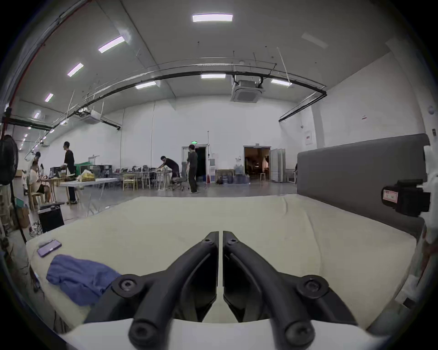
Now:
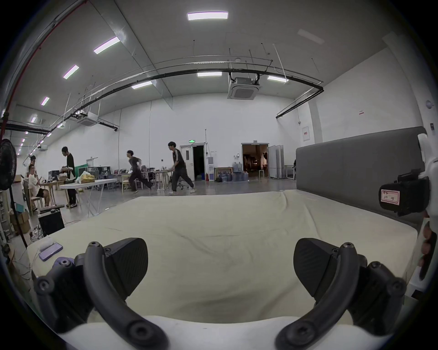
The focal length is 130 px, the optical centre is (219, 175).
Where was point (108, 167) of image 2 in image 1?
[110, 166]
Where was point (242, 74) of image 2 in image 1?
[245, 77]
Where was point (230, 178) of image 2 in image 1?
[231, 180]
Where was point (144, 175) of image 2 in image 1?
[145, 175]
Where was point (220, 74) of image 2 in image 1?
[224, 76]
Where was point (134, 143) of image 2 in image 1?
[137, 142]
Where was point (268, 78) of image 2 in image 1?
[272, 81]
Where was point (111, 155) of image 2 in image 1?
[113, 153]
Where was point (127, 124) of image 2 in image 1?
[129, 124]
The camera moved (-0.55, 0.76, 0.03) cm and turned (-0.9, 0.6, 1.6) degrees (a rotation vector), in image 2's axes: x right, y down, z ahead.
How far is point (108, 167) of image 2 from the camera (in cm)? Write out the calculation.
Same point in image 1: (110, 166)
Lens distortion: too large to triangulate
Depth ~ 671.8 cm
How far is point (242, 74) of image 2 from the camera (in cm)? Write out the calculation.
Same point in image 1: (245, 77)
Lens distortion: too large to triangulate
Depth ~ 491.1 cm
